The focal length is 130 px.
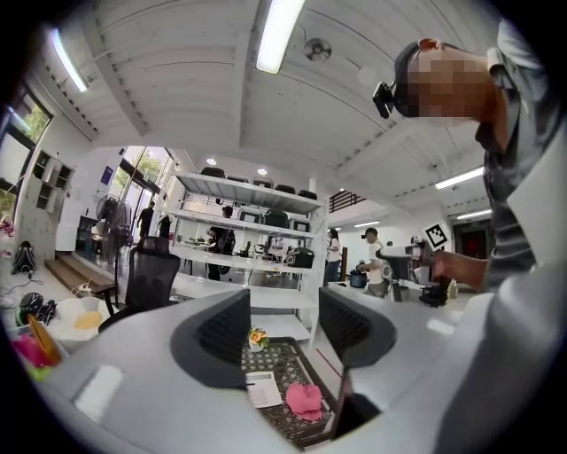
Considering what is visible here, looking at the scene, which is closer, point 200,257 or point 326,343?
point 200,257

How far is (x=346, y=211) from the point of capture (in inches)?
184.13

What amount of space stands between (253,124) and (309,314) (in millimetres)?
2932

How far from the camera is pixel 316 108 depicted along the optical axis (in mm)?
1289

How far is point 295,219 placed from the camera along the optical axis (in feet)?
5.57

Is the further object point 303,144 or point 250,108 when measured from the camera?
point 303,144

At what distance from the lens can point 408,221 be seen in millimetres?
3357

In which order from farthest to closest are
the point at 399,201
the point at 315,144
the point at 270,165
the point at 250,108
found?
the point at 399,201 > the point at 270,165 > the point at 315,144 > the point at 250,108

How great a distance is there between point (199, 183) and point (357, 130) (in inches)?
86.34

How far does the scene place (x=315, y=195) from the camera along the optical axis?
187.5 centimetres

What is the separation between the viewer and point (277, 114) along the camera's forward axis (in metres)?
1.45

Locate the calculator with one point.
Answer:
(264, 388)

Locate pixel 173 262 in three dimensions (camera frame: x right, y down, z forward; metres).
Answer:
(-1.017, 0.344, 0.971)

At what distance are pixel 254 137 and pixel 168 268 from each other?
210.9 centimetres

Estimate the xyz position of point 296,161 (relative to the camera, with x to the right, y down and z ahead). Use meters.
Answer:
(0.197, -1.125, 2.222)

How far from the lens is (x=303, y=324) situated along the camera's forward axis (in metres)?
1.72

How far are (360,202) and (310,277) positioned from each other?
138.30 inches

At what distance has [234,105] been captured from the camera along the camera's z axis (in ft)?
3.73
